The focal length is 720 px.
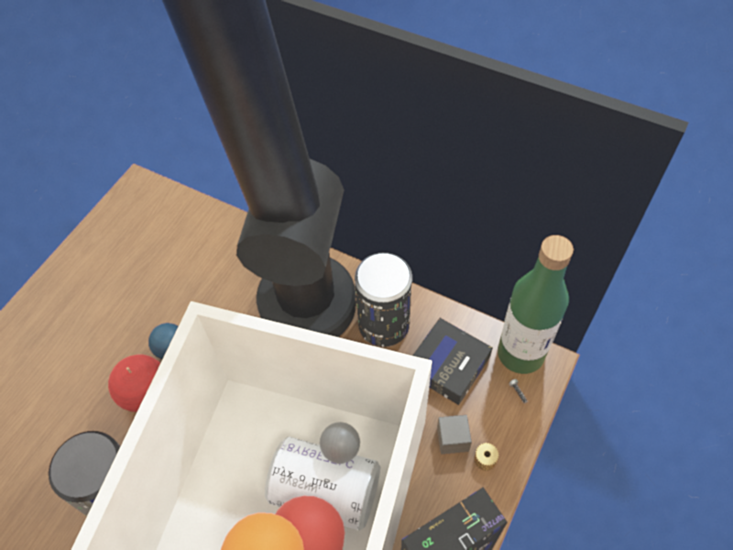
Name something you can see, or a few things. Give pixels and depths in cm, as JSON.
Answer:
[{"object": "ball", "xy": [340, 443], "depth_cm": 73.4}, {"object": "block", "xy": [454, 434], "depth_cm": 81.3}, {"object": "can", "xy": [322, 480], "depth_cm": 74.7}, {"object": "gear", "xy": [489, 458], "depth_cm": 81.0}]

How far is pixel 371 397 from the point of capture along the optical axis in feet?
2.636

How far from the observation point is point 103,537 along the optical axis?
655mm

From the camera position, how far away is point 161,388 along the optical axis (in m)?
0.706

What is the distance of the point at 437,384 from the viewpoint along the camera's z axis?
0.857 meters

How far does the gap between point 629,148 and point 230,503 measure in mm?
683

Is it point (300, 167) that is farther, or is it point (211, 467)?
point (211, 467)

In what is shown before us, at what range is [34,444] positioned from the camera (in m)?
0.857

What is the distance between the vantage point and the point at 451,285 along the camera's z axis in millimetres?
1470

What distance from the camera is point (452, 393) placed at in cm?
85.1

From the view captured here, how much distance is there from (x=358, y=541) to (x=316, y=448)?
0.370 ft

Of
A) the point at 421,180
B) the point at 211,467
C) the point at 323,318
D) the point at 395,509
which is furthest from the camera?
the point at 421,180

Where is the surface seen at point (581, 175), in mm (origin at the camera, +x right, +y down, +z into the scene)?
(314, -145, 1052)

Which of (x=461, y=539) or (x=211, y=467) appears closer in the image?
(x=461, y=539)

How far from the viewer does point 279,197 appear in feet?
2.290

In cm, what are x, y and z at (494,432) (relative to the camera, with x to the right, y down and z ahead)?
(15.1, 18.5, 84.8)

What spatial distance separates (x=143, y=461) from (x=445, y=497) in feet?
1.090

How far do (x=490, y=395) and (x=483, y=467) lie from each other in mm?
94
